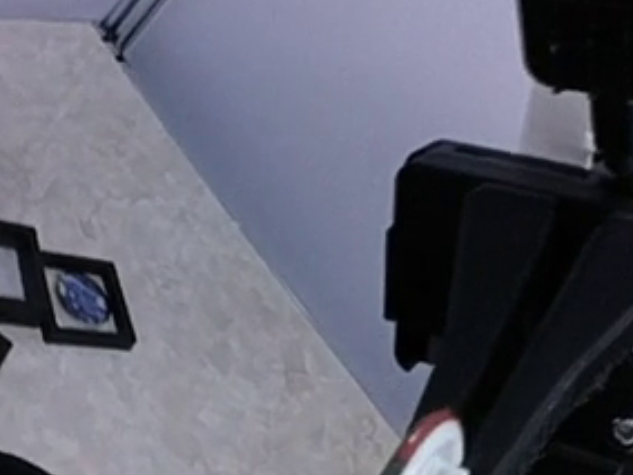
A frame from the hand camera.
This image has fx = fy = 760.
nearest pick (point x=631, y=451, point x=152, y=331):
point x=631, y=451
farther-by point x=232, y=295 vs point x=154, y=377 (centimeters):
12.2
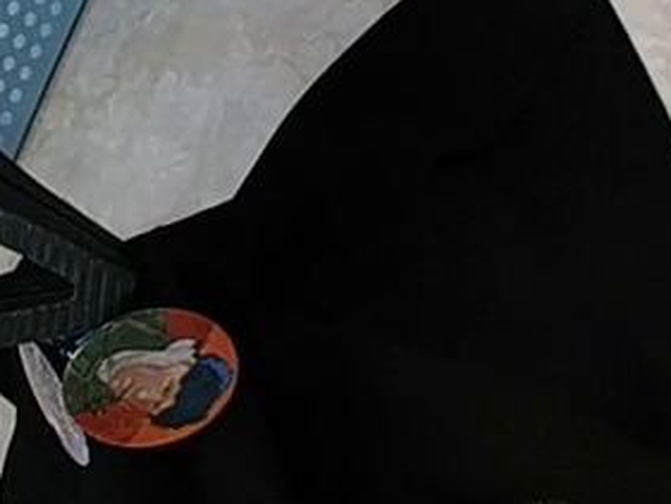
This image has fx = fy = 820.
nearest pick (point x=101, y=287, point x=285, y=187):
point x=101, y=287
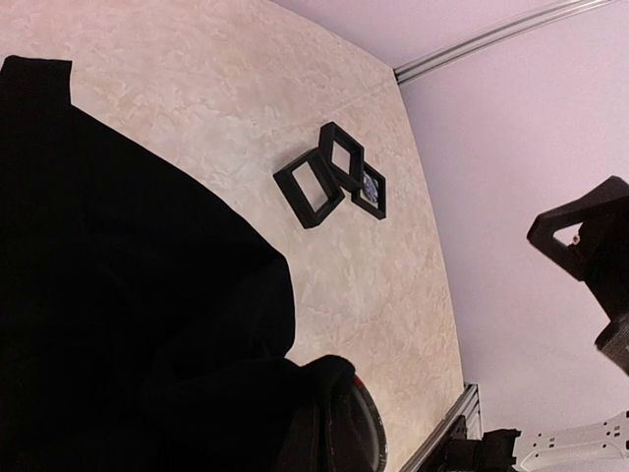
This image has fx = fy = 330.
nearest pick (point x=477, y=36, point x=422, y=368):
point x=422, y=368
